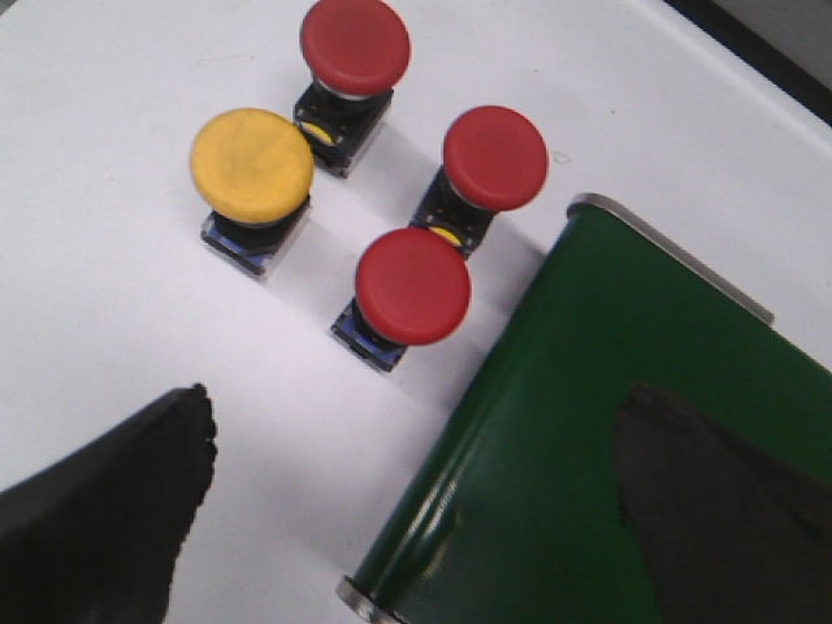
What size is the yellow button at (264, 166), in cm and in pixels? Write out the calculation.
Actual size ≈ 3.8 cm
Edges: (191, 166), (313, 166)
Size in the image = 313 − 191 = 122 px
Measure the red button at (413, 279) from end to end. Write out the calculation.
Actual size ≈ 3.8 cm
Edges: (413, 228), (413, 343)
Size in the image = 343 − 228 = 115 px
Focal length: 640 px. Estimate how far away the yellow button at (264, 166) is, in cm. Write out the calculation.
Distance from the camera = focal length × actual size / size in the image = 640 × 3.8 / 122 = 19.9 cm
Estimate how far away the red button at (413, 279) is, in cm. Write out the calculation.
Distance from the camera = focal length × actual size / size in the image = 640 × 3.8 / 115 = 21.1 cm
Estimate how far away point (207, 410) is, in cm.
10.9
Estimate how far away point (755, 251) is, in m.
0.322
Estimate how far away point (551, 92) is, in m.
0.319
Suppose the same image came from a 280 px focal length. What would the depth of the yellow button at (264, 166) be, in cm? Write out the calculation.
Distance from the camera = focal length × actual size / size in the image = 280 × 3.8 / 122 = 8.7 cm
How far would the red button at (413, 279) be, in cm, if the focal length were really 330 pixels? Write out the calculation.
Distance from the camera = focal length × actual size / size in the image = 330 × 3.8 / 115 = 10.9 cm
